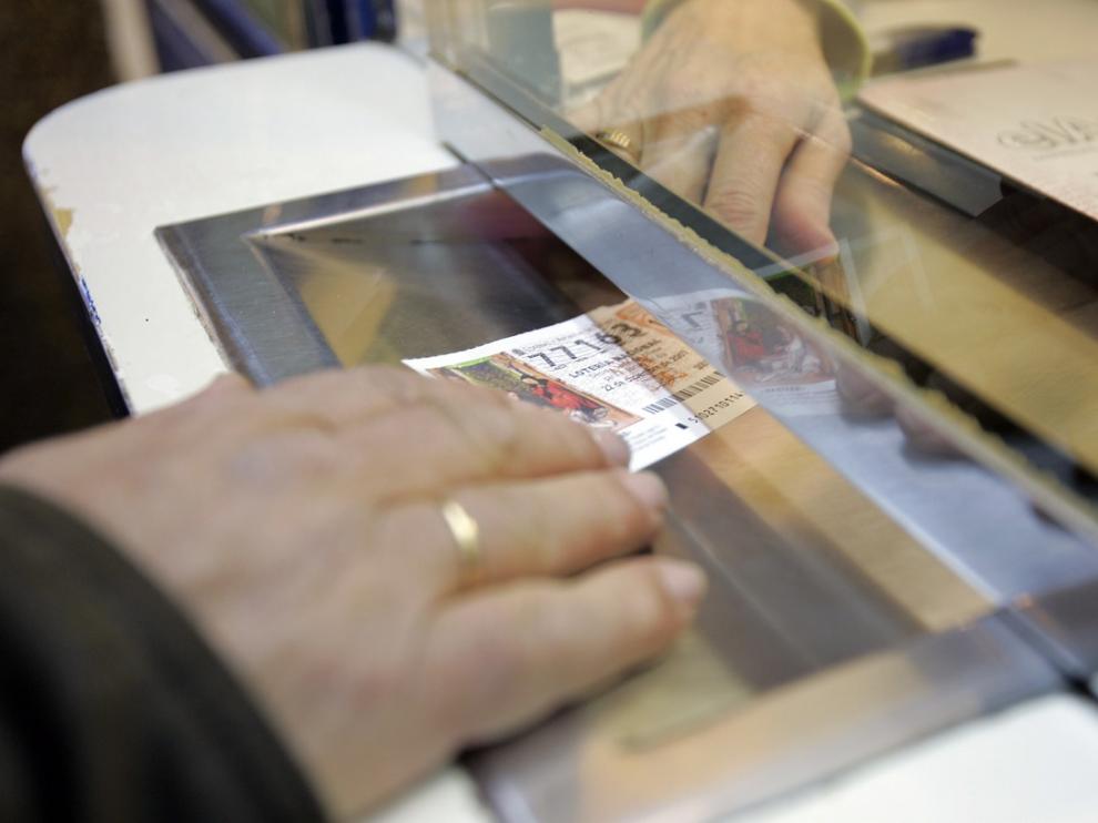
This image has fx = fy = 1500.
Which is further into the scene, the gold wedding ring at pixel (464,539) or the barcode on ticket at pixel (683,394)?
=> The barcode on ticket
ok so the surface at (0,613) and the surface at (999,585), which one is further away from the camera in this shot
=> The surface at (999,585)
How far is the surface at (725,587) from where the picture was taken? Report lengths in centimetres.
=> Around 37.0cm
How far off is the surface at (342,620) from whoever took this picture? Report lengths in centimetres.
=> Around 31.7cm
